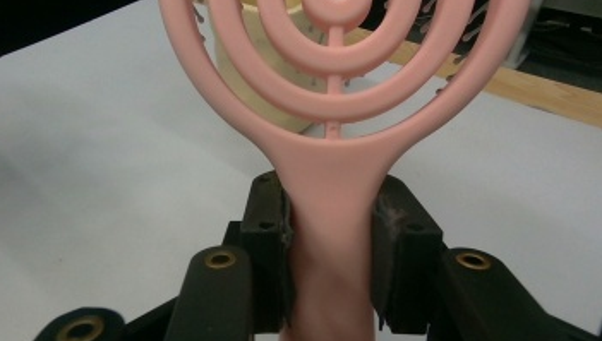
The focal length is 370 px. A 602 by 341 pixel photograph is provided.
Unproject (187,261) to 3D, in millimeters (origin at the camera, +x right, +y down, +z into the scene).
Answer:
(-73, 59, 238)

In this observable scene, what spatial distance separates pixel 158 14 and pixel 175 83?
0.194 meters

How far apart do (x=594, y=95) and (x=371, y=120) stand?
0.823 feet

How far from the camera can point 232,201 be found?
27.4cm

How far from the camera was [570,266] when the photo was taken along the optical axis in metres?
0.231

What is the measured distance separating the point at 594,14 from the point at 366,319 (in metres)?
1.726

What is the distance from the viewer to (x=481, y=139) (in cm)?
31.9

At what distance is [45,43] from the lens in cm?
46.8

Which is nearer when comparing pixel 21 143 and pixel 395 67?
pixel 21 143

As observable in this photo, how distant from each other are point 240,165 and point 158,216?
0.248 feet

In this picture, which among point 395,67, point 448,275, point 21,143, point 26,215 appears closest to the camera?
point 448,275

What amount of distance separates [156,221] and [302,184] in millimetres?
219

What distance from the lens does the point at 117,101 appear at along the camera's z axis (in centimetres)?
37.1

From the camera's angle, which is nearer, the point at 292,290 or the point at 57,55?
the point at 292,290

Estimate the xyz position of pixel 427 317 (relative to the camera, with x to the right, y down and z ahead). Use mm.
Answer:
(25, 29, 73)

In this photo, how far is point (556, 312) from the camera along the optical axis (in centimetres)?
21.0

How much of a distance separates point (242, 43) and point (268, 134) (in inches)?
0.65

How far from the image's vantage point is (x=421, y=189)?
11.02 inches

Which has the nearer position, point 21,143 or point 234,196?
point 234,196

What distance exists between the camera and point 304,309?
0.076 metres

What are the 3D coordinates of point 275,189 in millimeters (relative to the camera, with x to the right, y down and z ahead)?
(-5, 4, 79)

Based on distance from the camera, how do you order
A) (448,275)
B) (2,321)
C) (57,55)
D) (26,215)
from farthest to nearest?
(57,55), (26,215), (2,321), (448,275)

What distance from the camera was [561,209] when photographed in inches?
10.35
